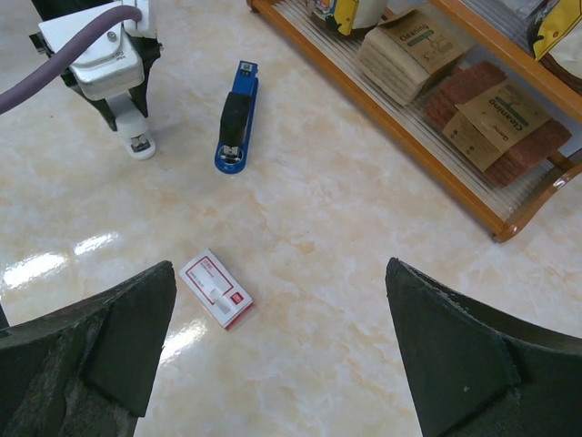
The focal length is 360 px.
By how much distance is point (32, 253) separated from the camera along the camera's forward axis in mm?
344

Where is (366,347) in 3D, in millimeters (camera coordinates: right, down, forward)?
(76, 128, 362)

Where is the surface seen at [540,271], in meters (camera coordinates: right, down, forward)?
(0.310, 0.062, 0.437)

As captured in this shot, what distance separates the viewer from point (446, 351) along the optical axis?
9.5 centimetres

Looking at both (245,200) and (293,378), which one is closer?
(293,378)

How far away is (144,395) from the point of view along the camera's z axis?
0.375 ft

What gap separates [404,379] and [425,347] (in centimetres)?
28.2

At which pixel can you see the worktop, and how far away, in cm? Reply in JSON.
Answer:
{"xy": [382, 218], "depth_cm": 42.8}

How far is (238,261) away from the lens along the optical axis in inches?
14.80

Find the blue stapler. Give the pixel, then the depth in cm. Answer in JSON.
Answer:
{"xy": [235, 117], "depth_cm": 37.0}

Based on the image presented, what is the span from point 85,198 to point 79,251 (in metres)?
0.060

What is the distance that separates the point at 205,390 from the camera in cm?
32.1

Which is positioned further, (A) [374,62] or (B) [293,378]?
(A) [374,62]

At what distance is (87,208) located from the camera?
1.220ft

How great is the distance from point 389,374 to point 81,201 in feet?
1.197

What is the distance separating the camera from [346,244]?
40.6 centimetres

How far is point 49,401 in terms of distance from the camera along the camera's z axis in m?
0.068

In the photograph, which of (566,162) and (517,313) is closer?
(517,313)

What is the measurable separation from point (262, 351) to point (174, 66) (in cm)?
37.8
